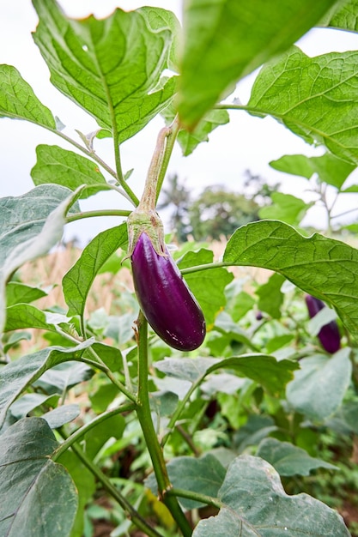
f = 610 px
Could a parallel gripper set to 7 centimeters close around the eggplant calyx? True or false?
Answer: True.
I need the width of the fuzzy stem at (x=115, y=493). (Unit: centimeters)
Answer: 0.9 centimeters.
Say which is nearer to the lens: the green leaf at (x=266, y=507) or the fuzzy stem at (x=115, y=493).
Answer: The green leaf.
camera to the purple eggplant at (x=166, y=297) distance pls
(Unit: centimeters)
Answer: 48.3 centimeters.
